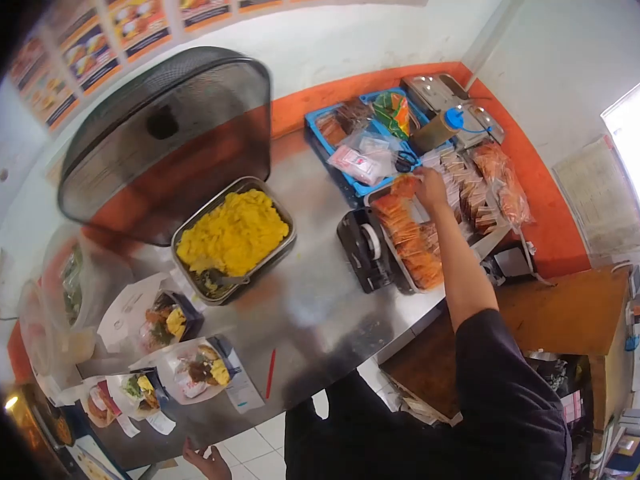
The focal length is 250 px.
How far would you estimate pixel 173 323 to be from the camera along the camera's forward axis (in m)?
0.494

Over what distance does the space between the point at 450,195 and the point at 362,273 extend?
1.184ft

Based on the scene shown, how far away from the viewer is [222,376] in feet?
1.612

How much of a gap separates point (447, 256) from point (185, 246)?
0.582 m

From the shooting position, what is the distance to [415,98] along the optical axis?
736 mm

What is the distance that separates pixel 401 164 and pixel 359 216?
227 millimetres

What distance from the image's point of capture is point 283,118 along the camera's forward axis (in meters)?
0.640

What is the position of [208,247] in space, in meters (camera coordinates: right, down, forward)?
(-0.269, 0.018, 0.547)

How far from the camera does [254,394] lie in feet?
1.670

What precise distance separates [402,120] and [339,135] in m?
0.199

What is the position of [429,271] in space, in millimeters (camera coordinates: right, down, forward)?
(276, 81, 577)

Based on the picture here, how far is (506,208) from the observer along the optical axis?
680mm

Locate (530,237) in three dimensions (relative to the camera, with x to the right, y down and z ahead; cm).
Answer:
(96.3, -1.4, 82.0)

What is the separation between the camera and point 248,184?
599 millimetres

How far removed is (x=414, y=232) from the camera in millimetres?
599

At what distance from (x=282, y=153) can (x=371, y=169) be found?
13.84 inches

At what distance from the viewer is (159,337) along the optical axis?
1.626 ft

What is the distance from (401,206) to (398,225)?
5.3 centimetres
